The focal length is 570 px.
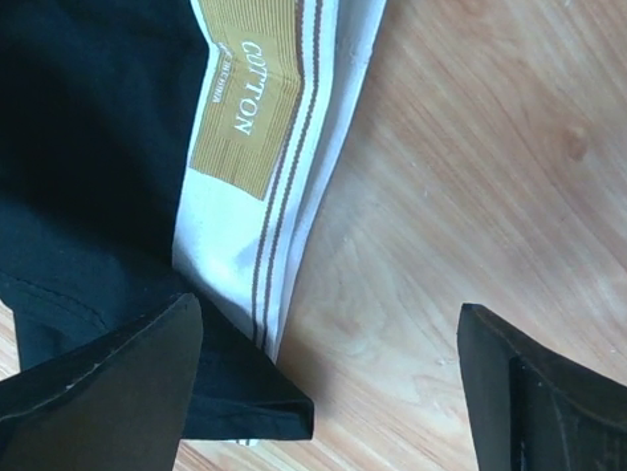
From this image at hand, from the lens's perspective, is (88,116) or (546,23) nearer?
(546,23)

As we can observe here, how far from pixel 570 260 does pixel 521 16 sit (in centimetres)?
7.0

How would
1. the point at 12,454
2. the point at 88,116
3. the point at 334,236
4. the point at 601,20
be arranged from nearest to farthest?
the point at 12,454
the point at 601,20
the point at 88,116
the point at 334,236

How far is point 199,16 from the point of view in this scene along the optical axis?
132 mm

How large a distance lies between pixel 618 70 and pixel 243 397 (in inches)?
5.55

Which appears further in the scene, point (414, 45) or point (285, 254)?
point (285, 254)

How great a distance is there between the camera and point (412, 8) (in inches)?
5.21

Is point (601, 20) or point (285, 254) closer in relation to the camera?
point (601, 20)

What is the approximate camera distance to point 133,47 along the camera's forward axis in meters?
0.144

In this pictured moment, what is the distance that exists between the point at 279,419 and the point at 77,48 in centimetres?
12.9

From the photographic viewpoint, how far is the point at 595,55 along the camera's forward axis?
129 mm

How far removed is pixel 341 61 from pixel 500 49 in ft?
0.126

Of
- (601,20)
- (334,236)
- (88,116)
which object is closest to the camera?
(601,20)

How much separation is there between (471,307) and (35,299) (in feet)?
0.393

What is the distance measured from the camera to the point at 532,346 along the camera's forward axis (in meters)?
0.104

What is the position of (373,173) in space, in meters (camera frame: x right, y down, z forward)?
(0.017, -0.017, 0.157)

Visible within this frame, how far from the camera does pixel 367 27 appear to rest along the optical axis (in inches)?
5.11

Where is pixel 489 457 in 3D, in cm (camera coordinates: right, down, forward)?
(3.6, 4.5, 11.3)

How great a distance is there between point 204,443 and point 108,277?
11.4cm

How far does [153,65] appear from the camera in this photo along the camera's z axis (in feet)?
0.477

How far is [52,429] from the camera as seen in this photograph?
7.9cm

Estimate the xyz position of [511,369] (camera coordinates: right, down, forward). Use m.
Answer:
(0.034, 0.023, 0.096)

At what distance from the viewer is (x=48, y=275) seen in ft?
0.510
